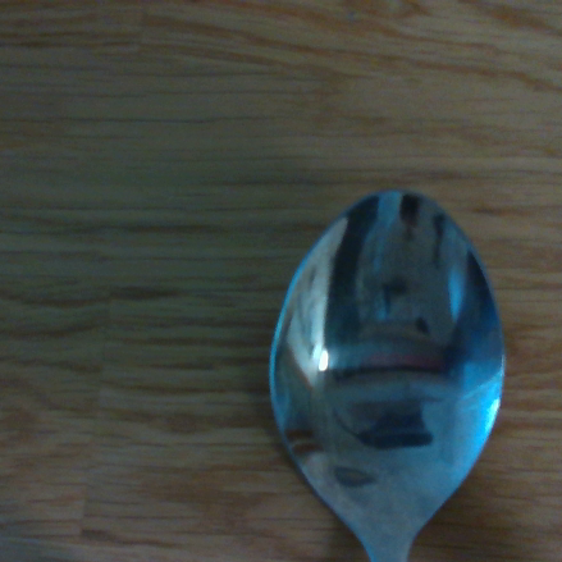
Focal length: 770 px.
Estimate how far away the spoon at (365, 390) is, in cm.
15.0
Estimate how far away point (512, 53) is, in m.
0.186
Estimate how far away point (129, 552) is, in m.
0.166
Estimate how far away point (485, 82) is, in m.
0.185
